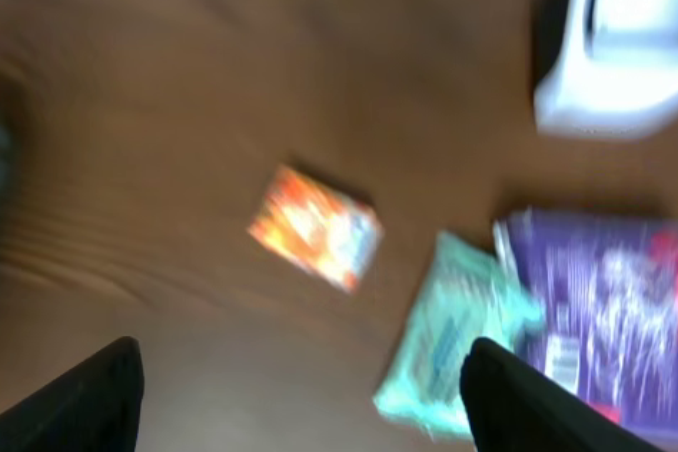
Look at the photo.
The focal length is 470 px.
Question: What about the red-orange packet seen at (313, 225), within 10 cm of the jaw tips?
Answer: No.

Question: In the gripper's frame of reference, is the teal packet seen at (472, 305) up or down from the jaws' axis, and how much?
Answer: 12.0 cm down.

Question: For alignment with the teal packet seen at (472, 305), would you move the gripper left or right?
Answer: Right.

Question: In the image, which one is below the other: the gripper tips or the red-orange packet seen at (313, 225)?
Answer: The gripper tips.

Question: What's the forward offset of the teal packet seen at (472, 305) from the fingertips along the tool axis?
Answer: 16.7 cm.

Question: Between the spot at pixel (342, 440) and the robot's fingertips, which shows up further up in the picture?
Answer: The robot's fingertips.

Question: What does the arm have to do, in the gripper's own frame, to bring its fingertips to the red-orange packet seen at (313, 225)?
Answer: 1.0 cm right; 8.3 cm down; 20.5 cm forward.

